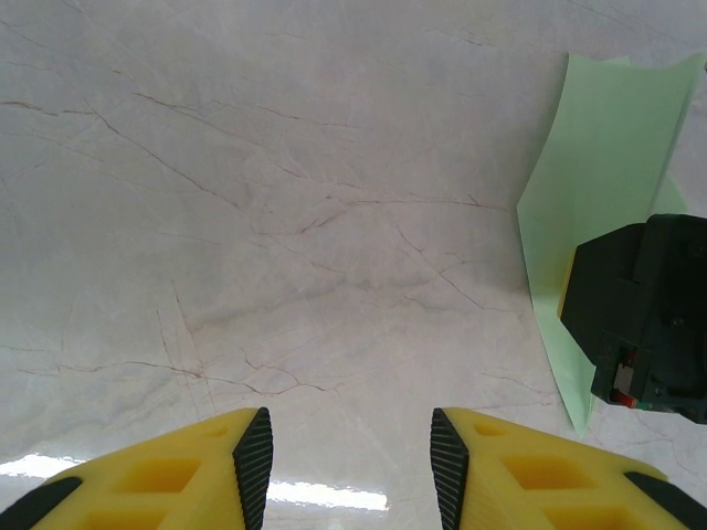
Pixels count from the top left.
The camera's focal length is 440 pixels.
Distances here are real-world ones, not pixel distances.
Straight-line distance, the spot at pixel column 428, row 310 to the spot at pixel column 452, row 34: 134 millimeters.
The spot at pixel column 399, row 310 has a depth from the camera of 197 millimeters.
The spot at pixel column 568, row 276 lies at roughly 203 millimeters from the camera.
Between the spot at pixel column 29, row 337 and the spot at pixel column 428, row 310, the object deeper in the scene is the spot at pixel column 428, row 310.
